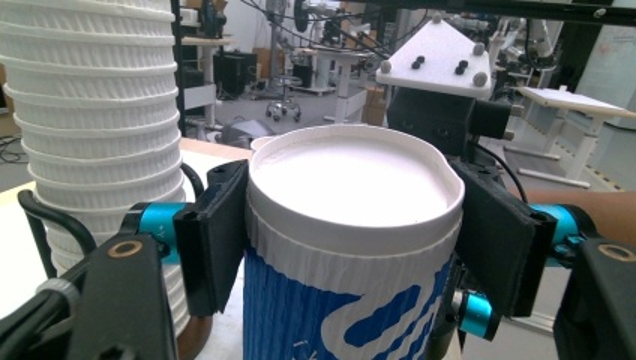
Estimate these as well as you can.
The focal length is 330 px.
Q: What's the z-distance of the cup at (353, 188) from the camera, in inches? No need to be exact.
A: about 3 inches
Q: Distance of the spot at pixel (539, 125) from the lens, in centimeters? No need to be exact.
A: about 344 centimeters
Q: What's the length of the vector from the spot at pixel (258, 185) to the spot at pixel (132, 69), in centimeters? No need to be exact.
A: about 12 centimeters
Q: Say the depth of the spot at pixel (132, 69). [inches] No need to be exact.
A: about 6 inches
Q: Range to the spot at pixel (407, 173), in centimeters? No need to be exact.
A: about 10 centimeters
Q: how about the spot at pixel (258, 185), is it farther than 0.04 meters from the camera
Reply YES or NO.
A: YES
